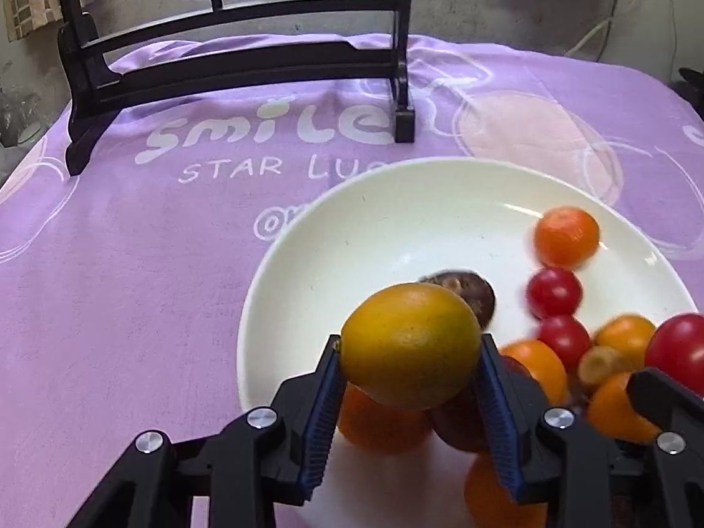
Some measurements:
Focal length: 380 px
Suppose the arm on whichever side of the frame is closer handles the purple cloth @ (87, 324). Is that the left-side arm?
Yes.
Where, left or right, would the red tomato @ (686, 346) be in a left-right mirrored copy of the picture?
Left.
